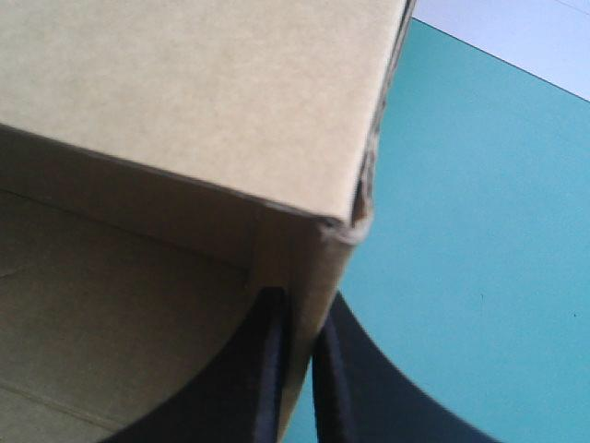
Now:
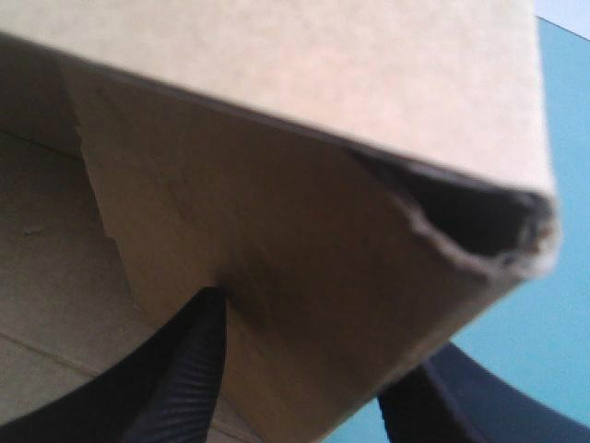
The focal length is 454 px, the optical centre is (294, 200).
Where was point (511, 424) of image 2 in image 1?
on the gripper
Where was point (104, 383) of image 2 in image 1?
on the gripper
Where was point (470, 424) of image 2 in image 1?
on the gripper
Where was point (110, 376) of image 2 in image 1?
on the gripper
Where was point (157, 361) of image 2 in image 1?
on the gripper
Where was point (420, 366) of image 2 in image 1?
on the gripper
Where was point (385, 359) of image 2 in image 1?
on the gripper
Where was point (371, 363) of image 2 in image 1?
on the gripper
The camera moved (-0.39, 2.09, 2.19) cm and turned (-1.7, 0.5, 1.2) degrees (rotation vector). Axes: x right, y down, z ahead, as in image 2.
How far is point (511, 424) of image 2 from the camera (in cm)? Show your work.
In image 1: it moves with the camera, so can't triangulate
Depth ≈ 6.5 cm
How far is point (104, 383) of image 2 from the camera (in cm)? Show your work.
In image 1: it moves with the camera, so can't triangulate
Depth ≈ 7.5 cm
